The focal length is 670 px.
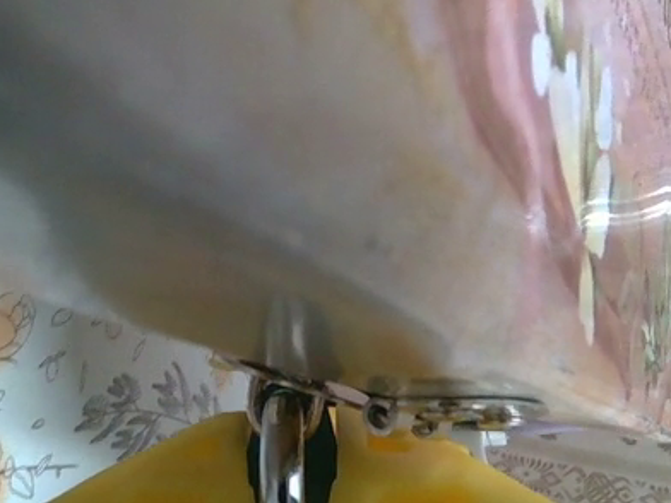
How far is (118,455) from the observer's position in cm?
20.8

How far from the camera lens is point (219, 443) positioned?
0.083m

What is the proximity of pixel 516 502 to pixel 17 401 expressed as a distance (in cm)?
12.9

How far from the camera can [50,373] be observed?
0.168 meters

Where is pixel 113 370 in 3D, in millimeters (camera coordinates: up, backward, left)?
(-36, -197, 66)

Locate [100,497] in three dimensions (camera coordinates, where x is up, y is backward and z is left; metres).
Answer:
(-0.026, -0.071, 0.025)

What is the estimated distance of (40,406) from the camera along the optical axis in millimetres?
166

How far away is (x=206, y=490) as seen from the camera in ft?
0.240

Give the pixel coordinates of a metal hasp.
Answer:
[428,404]

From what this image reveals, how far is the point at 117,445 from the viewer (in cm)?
20.6

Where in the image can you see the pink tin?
[445,52]

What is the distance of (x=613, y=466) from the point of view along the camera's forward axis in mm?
677

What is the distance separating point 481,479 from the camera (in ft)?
0.248
